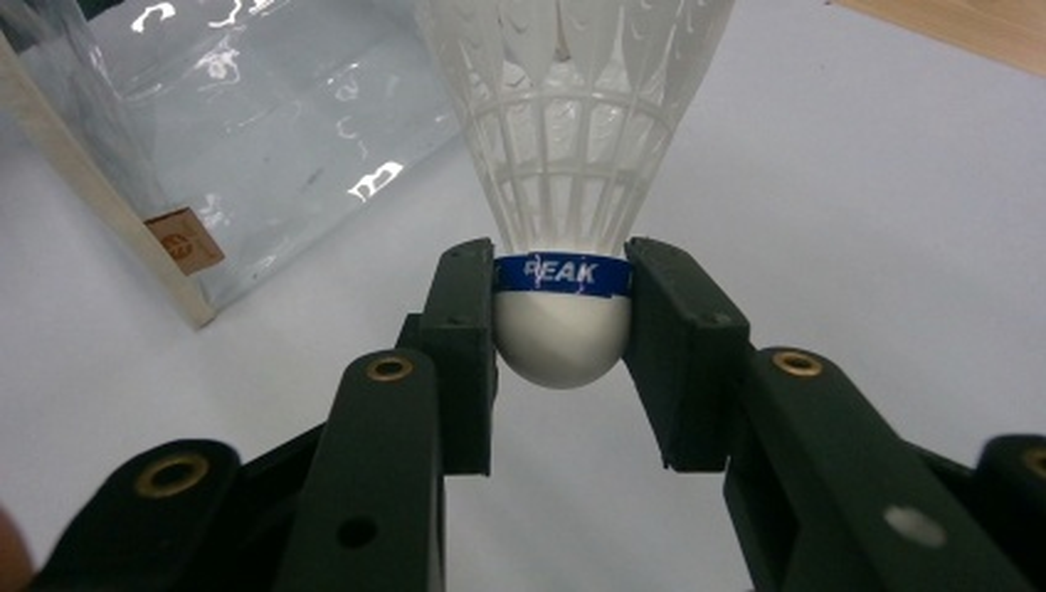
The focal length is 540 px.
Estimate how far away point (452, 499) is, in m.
0.201
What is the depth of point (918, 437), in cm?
19.2
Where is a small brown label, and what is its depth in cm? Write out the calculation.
Location: (178, 230)
Opposite edges: (167, 215), (207, 266)
Size in pixels = √((207 - 167)² + (266 - 215)²) = 65 px
Actual size ≈ 2.7 cm
Depth = focal length · actual size / size in pixels = 540 · 2.7 / 65 = 22.4 cm
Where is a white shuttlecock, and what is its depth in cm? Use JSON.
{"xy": [576, 72], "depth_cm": 9.2}
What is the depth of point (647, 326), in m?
0.094
